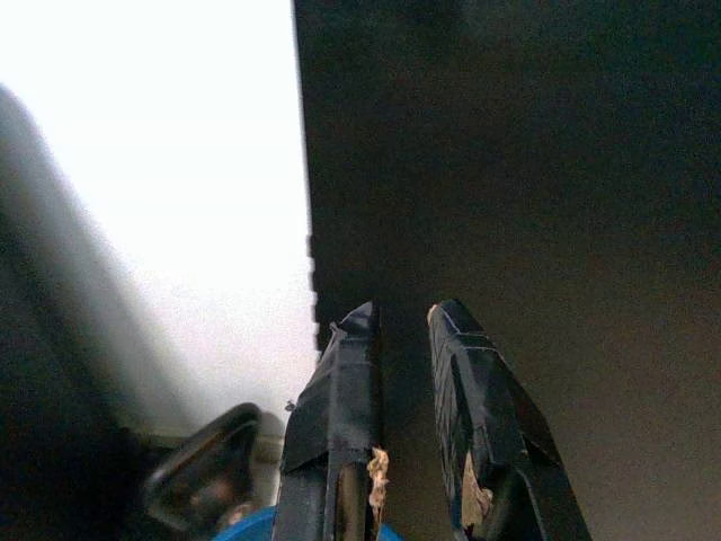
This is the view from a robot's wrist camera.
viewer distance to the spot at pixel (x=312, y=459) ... 65 mm
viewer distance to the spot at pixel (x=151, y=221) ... 591 mm
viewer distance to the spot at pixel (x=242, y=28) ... 434 mm
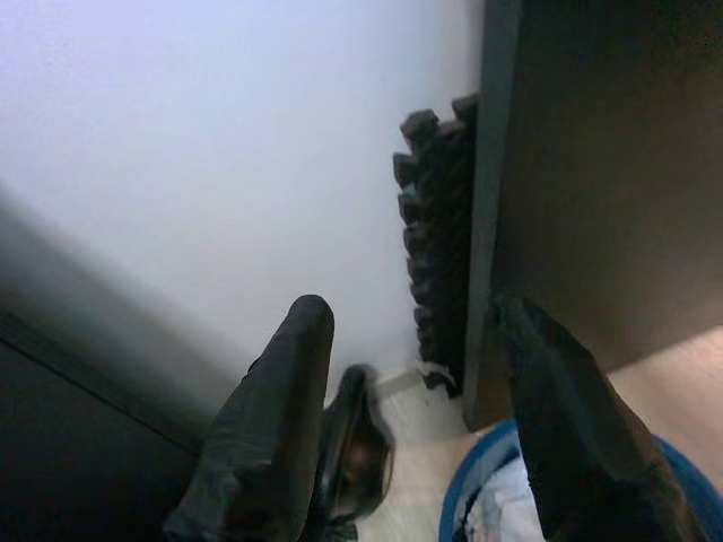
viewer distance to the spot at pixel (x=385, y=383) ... 838 mm
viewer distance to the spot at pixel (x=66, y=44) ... 297 mm
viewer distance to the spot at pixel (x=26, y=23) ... 283 mm
